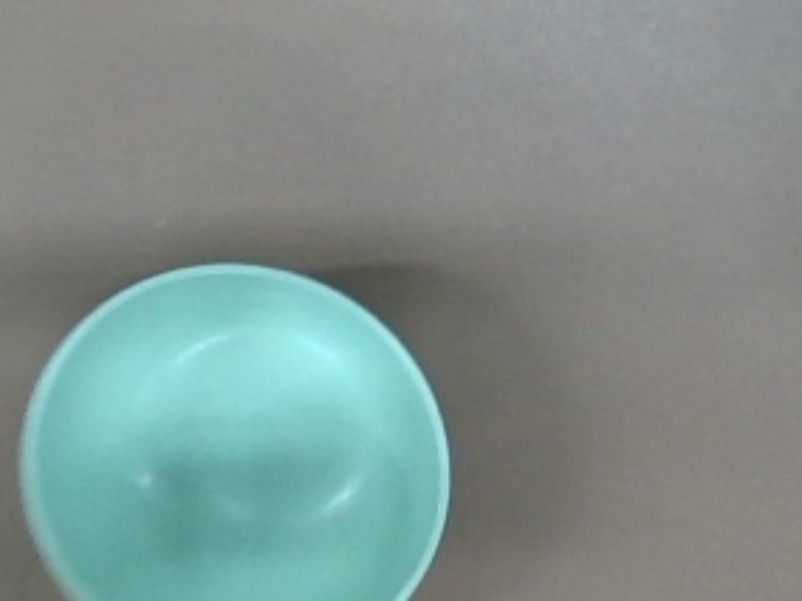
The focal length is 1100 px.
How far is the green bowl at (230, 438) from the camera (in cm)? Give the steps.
Actual size ≈ 13.8 cm
Opposite edges: (21, 472), (447, 472)
Apparent size = 447 - 21 = 426 px
Distance from the camera = focal length × actual size / apparent size = 1100 × 13.8 / 426 = 35.6 cm
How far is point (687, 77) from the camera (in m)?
0.370
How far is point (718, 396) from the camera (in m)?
0.386
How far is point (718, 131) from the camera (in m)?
0.372
